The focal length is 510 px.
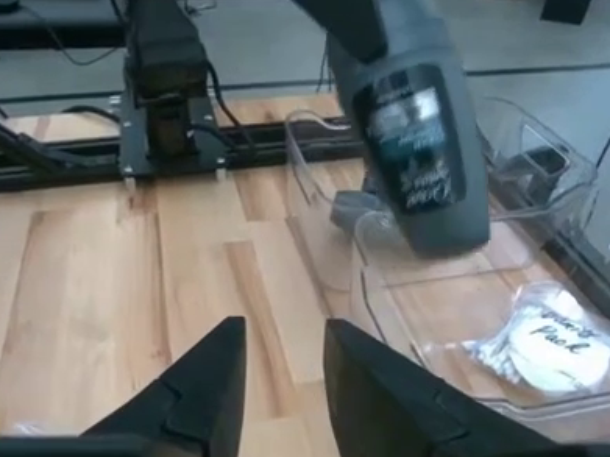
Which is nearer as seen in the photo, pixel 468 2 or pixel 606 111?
pixel 606 111

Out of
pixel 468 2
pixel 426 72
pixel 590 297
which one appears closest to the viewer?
pixel 426 72

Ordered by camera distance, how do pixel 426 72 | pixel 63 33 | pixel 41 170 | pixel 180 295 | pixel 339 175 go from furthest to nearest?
pixel 63 33
pixel 339 175
pixel 41 170
pixel 180 295
pixel 426 72

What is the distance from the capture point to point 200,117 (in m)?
0.649

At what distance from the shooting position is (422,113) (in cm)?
18.6

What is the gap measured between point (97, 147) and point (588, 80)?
10.619 ft

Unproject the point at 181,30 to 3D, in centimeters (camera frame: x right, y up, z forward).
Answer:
(-12.5, 19.9, 50.4)

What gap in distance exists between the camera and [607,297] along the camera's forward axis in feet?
1.572

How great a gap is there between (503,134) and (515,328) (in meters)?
0.266

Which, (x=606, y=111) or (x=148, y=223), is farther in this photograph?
(x=606, y=111)

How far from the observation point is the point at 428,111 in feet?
0.610

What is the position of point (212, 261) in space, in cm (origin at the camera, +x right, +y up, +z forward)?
(-9.2, -3.3, 49.4)

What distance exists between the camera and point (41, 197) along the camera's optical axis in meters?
0.547

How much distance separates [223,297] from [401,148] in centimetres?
30.4

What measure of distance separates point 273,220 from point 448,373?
0.235m

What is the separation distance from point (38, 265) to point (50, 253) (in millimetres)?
19

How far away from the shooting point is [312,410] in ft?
1.243

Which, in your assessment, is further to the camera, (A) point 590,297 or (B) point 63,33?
(B) point 63,33

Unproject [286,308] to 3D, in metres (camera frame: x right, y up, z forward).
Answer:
(-0.018, -0.072, 0.456)

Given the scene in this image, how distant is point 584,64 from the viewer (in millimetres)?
3310

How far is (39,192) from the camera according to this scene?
0.554 m

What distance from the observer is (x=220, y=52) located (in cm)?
311.3

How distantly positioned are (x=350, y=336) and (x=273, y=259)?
411 millimetres
